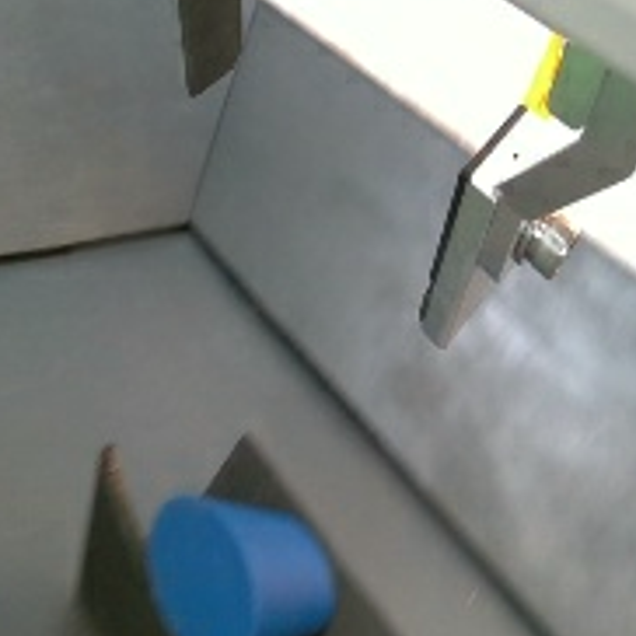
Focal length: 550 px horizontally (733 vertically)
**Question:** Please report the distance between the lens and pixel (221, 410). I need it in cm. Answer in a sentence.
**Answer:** Seen from the camera, pixel (221, 410) lies at a depth of 38.3 cm.

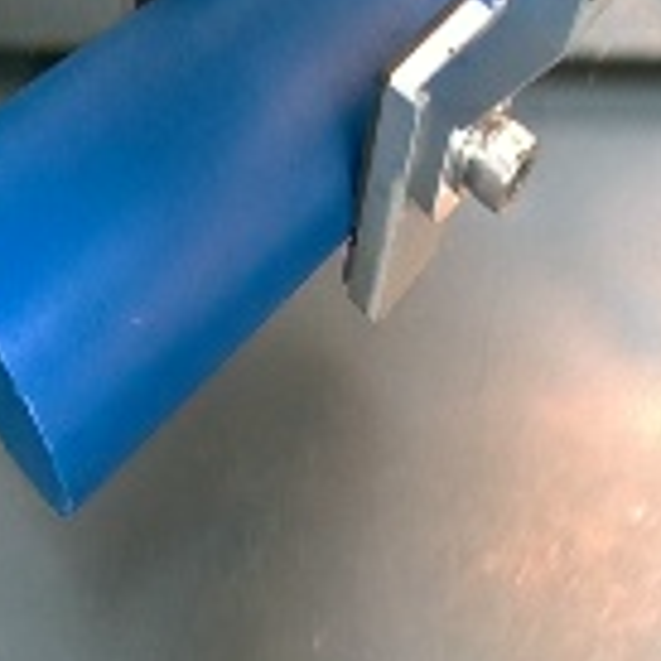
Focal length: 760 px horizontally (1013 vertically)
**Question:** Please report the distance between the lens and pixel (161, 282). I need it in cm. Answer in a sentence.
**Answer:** Seen from the camera, pixel (161, 282) lies at a depth of 12.1 cm.

